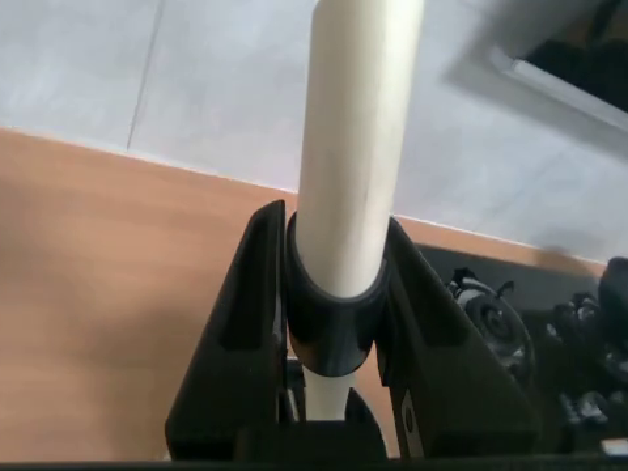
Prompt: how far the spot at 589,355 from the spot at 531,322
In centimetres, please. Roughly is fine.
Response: 15

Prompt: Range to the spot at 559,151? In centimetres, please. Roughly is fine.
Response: 80

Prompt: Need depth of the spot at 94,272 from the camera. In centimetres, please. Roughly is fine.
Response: 46

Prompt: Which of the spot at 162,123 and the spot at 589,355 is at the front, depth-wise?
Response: spot at 162,123

